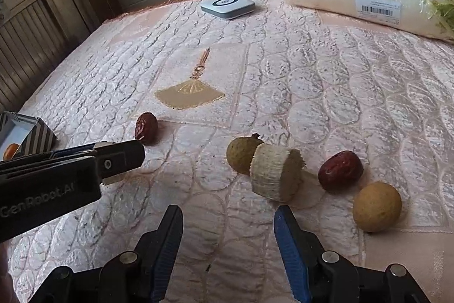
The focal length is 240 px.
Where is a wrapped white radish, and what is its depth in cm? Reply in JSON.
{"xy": [369, 2], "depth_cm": 20.6}
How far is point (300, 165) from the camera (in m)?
0.126
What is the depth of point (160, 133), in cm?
19.3
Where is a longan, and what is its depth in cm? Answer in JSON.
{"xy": [238, 155], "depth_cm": 13.6}
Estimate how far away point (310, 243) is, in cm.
8.4
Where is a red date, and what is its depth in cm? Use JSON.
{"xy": [341, 170], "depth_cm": 12.0}
